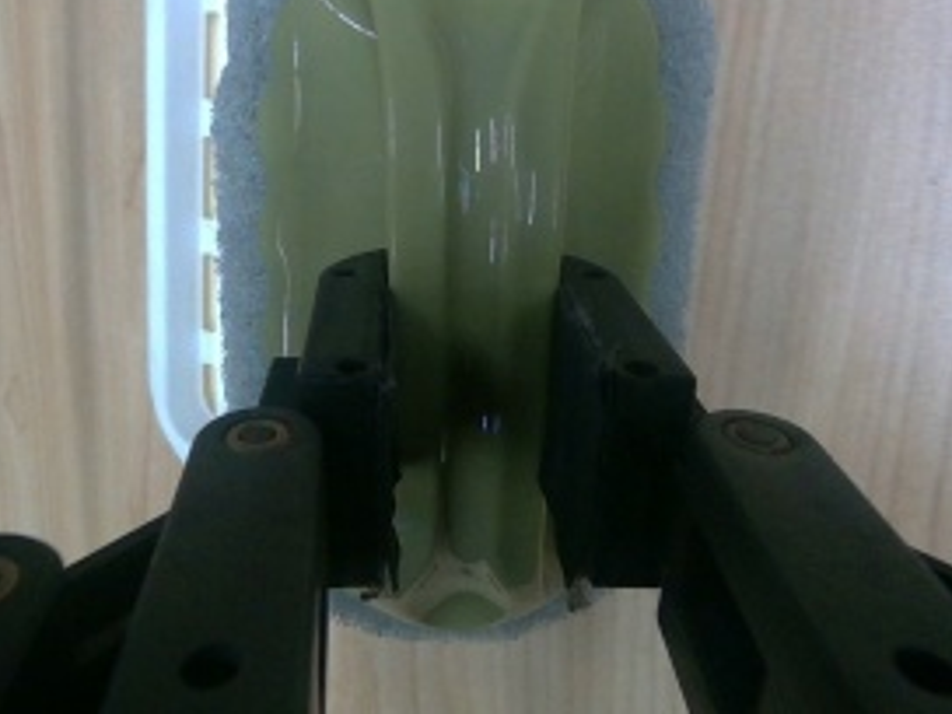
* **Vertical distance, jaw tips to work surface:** 77 mm
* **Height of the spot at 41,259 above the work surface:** 0 mm
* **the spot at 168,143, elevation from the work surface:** 19 mm
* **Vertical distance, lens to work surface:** 180 mm
